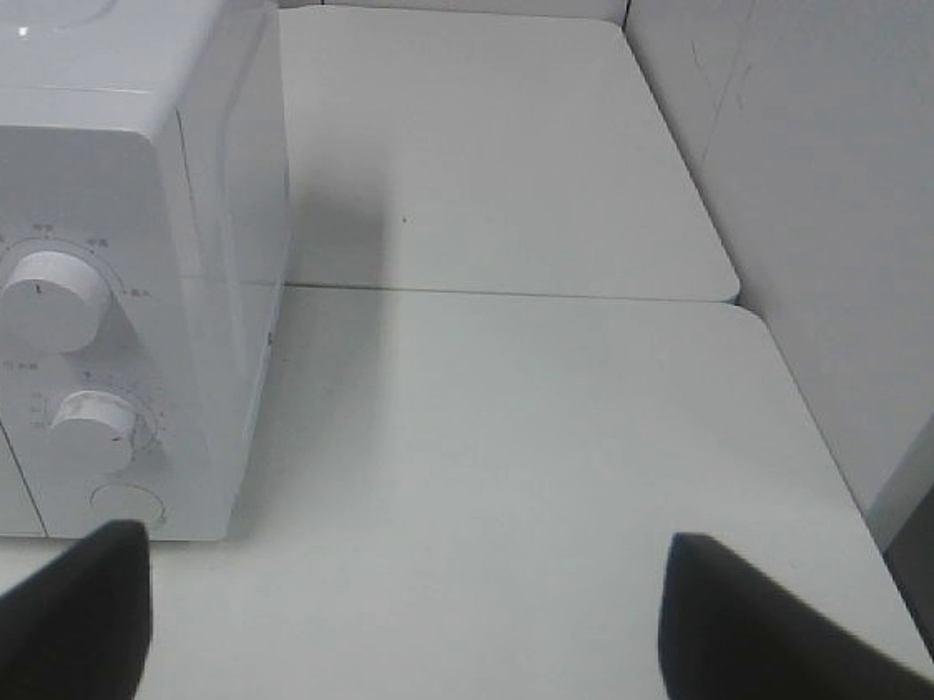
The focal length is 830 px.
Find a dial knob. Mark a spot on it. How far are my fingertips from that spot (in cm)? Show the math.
Where the fingertips would meet: pixel (418, 584), depth ≈ 12.0 cm
Dial knob: pixel (55, 295), depth ≈ 31.1 cm
Ahead = object depth − fingertip depth = 31.1 − 12.0 = 19.1 cm
Right of the fingertips ≈ -13.4 cm
Down from the fingertips ≈ -5.9 cm
Total distance = √(ahead² + right² + down²) = √(19.1² + (-13.4)² + (-5.9)²) = 24.1 cm
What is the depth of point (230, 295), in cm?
42.1
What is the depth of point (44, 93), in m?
0.300
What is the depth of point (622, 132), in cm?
84.7
